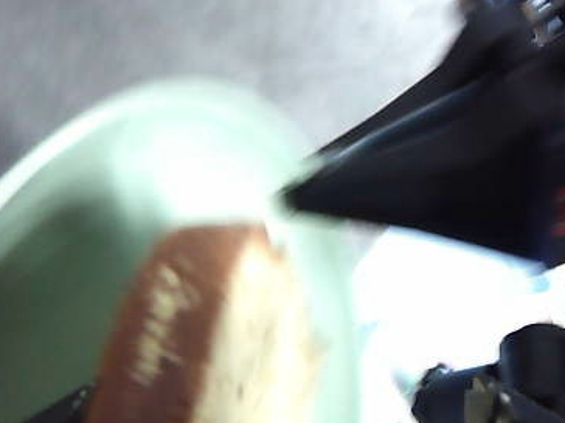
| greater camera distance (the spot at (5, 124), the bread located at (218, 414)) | The spot at (5, 124) |
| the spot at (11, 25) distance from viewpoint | 38.7 centimetres |
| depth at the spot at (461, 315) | 62.5 centimetres |
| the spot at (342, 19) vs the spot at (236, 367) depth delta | 53.0 centimetres |
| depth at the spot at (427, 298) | 59.4 centimetres |
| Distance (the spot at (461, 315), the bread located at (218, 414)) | 55.8 centimetres |
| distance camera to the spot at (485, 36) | 22.3 centimetres |
